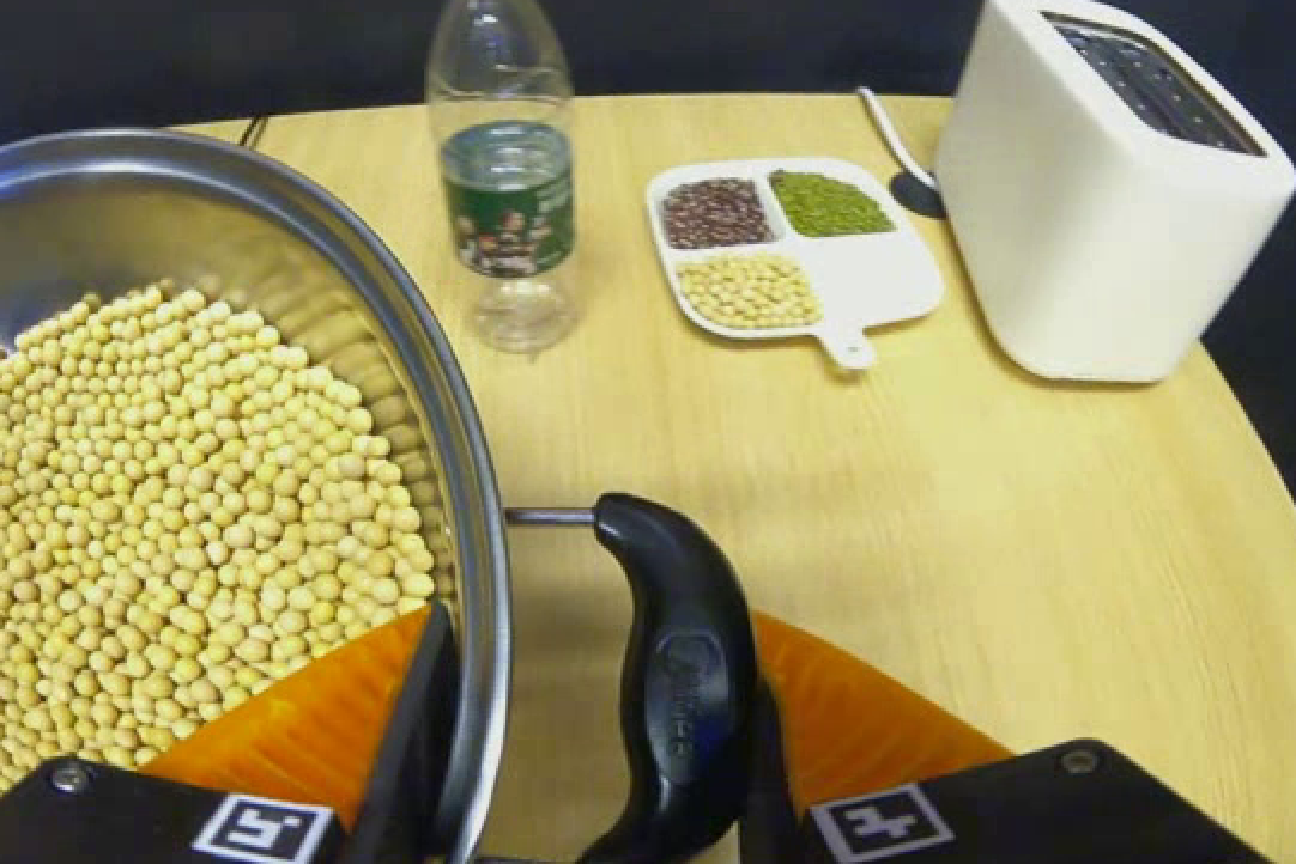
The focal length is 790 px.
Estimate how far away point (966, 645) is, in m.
0.263
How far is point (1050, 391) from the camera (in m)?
0.355
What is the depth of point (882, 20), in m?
0.592
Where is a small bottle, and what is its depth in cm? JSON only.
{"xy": [497, 61], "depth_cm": 28.7}
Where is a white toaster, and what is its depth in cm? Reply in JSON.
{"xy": [1115, 173], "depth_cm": 26.3}
